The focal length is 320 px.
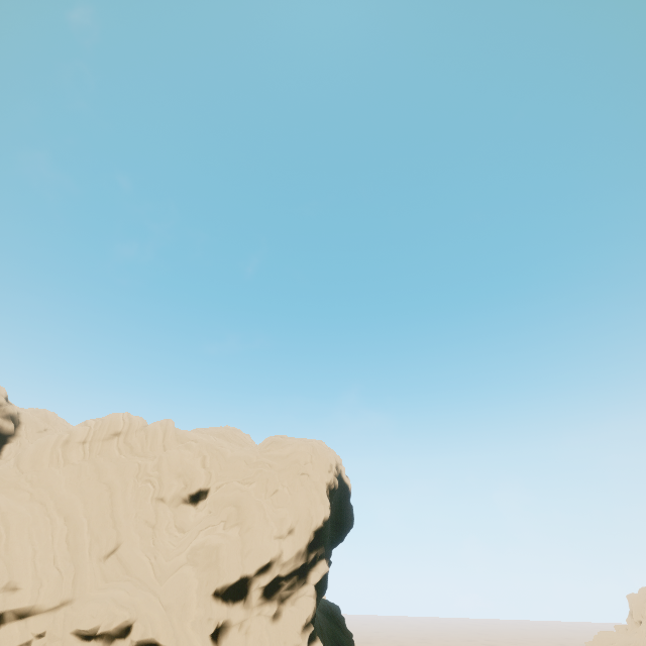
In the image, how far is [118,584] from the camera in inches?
942

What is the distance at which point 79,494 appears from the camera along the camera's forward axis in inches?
1155

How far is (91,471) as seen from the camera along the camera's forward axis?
105ft

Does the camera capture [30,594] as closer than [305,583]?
Yes

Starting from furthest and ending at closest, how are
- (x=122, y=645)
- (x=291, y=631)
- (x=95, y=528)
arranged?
1. (x=95, y=528)
2. (x=291, y=631)
3. (x=122, y=645)

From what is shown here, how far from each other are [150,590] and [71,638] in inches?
185

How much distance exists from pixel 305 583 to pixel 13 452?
291ft

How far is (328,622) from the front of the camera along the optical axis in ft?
162

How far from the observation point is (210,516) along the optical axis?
2945cm

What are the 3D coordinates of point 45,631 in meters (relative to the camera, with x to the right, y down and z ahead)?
(-17.69, 19.69, 20.62)

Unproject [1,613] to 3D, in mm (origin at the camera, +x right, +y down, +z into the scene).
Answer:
(-20124, 18165, 20219)

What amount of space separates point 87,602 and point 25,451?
1845 centimetres

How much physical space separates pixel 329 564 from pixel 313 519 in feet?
15.8

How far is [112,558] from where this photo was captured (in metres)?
26.1

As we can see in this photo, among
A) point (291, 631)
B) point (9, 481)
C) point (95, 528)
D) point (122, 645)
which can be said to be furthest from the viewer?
point (9, 481)

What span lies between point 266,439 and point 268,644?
20.6m

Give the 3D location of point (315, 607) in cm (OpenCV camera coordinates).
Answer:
(-64, 2383, 2709)

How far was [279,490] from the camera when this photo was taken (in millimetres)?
31516

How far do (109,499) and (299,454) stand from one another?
712 inches

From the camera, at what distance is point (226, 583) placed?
2461 cm

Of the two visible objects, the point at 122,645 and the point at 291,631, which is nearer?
the point at 122,645

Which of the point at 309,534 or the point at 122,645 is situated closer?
the point at 122,645

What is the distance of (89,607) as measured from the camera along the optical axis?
71.4 ft
